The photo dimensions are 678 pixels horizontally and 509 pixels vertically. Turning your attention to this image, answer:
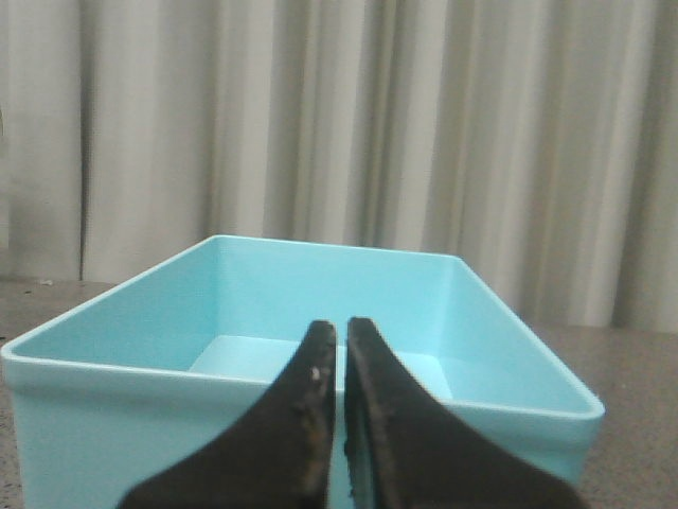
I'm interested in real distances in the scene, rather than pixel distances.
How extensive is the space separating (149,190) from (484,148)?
433 millimetres

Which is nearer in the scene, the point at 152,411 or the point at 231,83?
the point at 152,411

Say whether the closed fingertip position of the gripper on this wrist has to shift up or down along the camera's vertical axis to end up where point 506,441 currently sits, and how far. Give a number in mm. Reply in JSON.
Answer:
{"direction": "down", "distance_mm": 47}

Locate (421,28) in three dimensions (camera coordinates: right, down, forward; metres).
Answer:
(0.102, -0.257, 0.658)

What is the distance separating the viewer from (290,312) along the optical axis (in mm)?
508

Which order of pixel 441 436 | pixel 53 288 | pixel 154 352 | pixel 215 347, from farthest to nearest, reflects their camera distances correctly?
pixel 53 288 → pixel 215 347 → pixel 154 352 → pixel 441 436

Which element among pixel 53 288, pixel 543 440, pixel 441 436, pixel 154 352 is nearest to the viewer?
pixel 441 436

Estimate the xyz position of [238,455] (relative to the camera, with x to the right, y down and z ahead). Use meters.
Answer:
(-0.012, 0.026, 0.061)

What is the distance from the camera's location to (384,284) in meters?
0.505

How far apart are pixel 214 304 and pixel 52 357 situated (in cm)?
25.9

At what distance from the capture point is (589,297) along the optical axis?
701mm

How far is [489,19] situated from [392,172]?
9.12 inches

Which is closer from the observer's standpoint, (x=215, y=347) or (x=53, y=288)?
(x=215, y=347)

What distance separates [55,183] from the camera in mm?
639

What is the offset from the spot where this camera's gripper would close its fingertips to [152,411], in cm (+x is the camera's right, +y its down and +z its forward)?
(-7.2, 3.6, 8.8)

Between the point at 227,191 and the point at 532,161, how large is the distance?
15.57 inches

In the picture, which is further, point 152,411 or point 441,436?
point 152,411

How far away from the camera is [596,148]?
686 millimetres

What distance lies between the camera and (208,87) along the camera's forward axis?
65.9 centimetres

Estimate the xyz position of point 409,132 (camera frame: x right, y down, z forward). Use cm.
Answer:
(9.0, -13.1, 67.5)

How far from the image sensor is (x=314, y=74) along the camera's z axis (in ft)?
2.229

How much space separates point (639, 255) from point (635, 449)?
39.1 cm

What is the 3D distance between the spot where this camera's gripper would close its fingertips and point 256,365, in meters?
0.349

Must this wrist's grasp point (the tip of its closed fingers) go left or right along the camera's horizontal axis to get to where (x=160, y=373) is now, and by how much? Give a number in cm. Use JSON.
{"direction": "left", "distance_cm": 6.8}

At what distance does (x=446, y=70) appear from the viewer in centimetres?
66.0

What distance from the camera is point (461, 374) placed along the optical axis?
414 millimetres

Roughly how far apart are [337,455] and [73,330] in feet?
0.451
